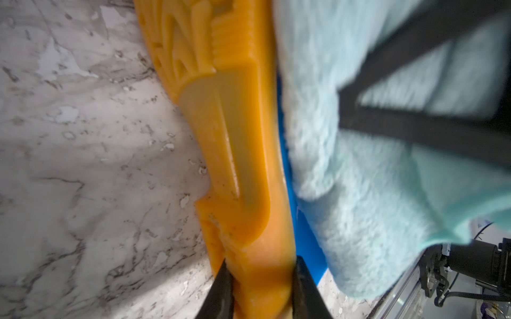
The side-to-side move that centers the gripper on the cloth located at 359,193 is 3.8 cm right.
